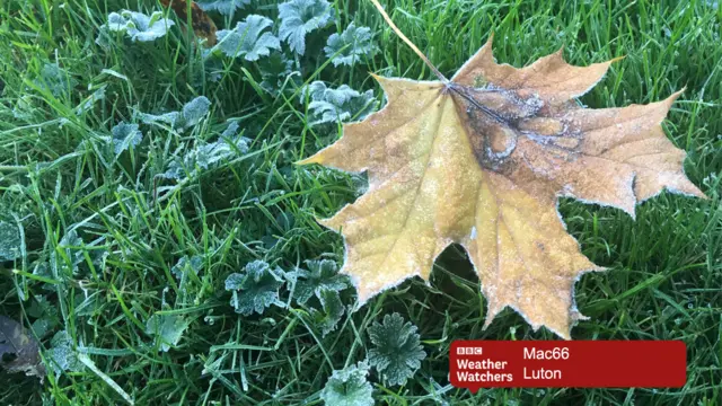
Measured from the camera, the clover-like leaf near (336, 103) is 0.432 m away.
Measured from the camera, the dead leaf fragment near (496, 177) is 0.370 m away.
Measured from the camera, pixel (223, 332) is 0.392 m away.
